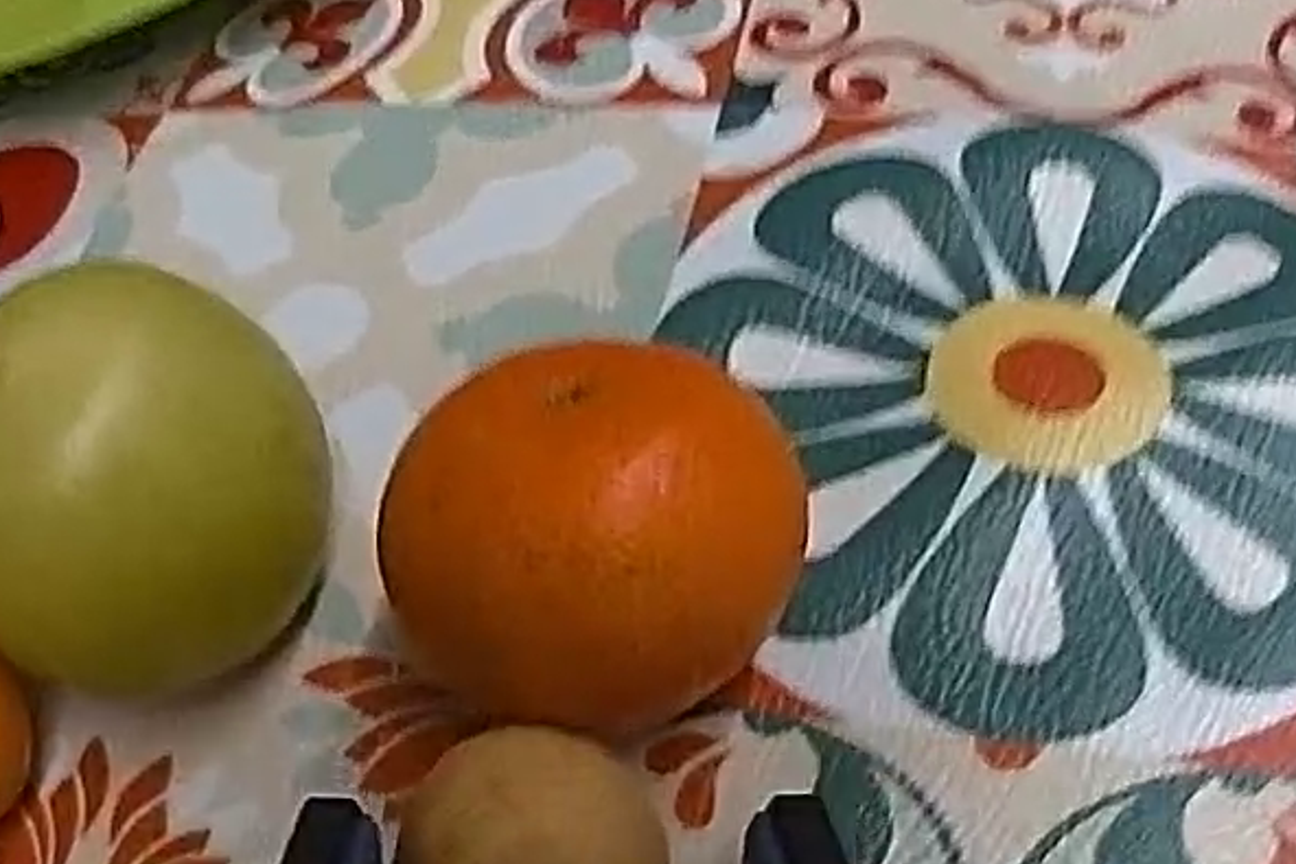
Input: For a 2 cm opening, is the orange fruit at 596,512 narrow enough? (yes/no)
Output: no
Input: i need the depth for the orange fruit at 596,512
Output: ~11.9 cm
